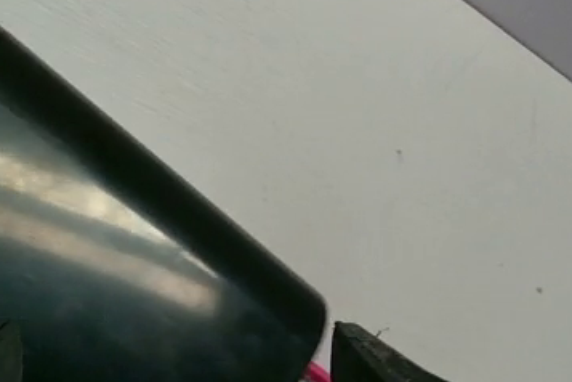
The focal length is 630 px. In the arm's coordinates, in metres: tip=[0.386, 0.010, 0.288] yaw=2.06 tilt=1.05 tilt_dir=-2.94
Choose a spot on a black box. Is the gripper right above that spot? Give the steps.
Black box: at (96, 371)
Going straight down, the gripper lands at: (73, 331)
Gap right in the image: about 0.010 m
Gap up in the image: about -0.015 m
Image right, in the arm's axes = (cos(yaw), sin(yaw)) = (cos(2.06), sin(2.06)) = (-0.470, 0.883)
Image up, in the arm's axes = (-sin(yaw), cos(yaw)) = (-0.883, -0.470)
Move = gap right * image right + gap up * image up = 0.010 * (-0.470, 0.883) + (-0.015) * (-0.883, -0.470) = (0.009, 0.016) m
Target = tip + move = (0.386, 0.010) + (0.009, 0.016) = (0.395, 0.026) m
Distance to move = sqrt(0.009^2 + 0.016^2) = 0.018 m
Lined up (within 0.02 m)? 0.018 < 0.02, so yes
